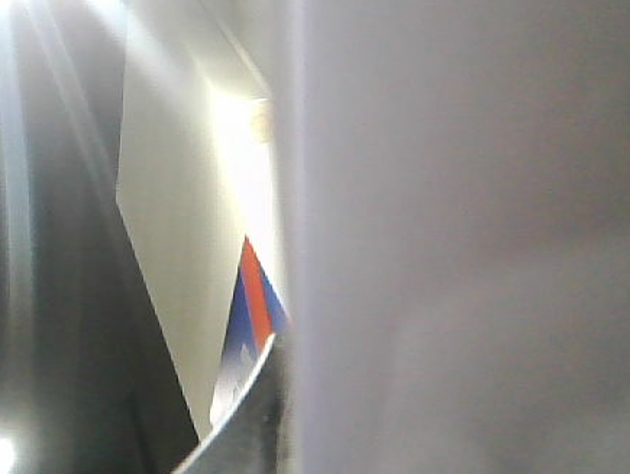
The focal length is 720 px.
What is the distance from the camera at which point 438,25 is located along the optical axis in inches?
2.31

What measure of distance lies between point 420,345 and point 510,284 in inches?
0.41

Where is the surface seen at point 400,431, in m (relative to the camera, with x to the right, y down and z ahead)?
(0.008, 0.019, 0.070)

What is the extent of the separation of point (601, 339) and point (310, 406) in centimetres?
3.0

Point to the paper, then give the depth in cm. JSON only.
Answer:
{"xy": [540, 244], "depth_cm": 6.9}

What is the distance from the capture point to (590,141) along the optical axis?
0.225 feet

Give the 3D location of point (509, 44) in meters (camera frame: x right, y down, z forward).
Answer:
(0.017, -0.017, 0.063)

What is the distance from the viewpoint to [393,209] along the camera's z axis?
6.2 cm

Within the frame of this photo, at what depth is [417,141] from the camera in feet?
0.201

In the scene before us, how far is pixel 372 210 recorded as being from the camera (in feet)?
0.203

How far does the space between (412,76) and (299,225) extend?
1.6cm

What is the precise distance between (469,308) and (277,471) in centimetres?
2.7

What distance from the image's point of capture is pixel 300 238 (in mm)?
62

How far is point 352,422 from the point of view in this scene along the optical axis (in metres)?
0.071

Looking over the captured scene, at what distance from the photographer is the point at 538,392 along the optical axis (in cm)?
7.3
